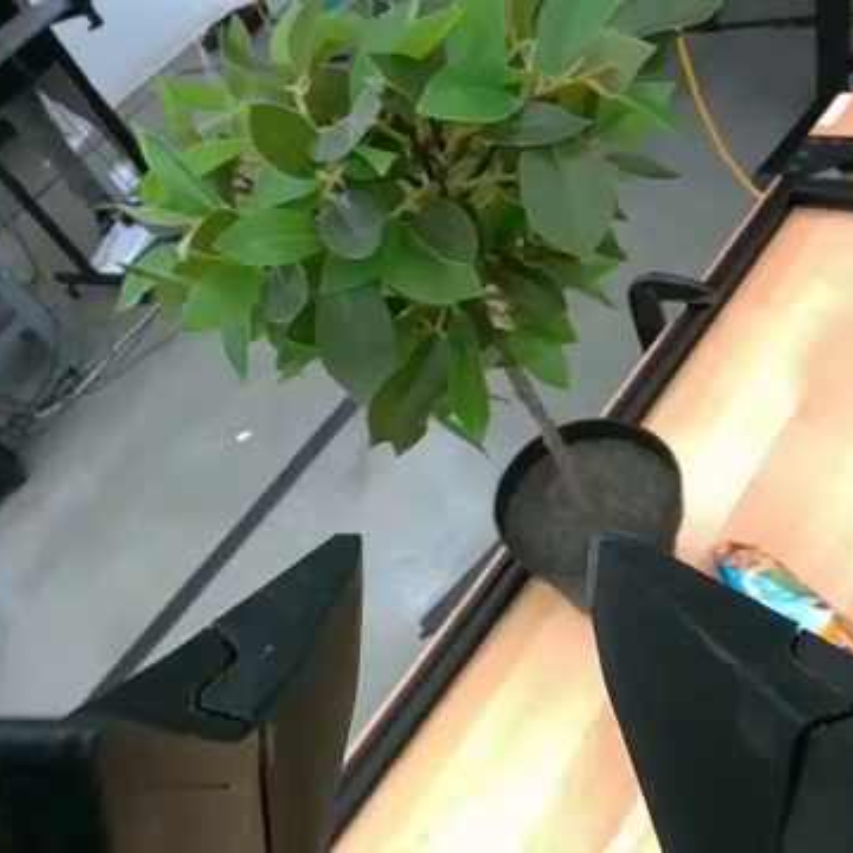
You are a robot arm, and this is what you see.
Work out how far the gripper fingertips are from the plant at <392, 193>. 0.170 m.
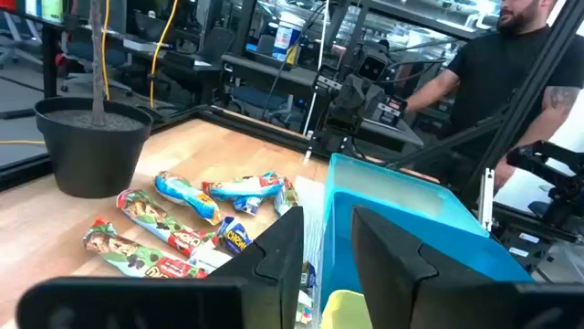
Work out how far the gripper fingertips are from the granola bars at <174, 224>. 0.305 m.
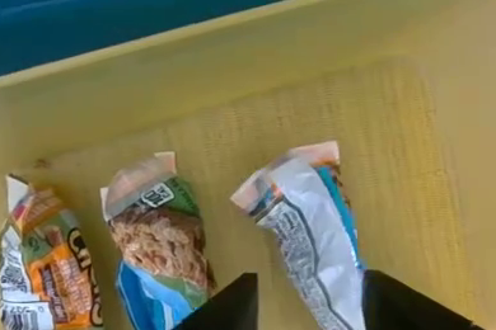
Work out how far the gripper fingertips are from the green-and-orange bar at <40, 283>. 0.088 m.
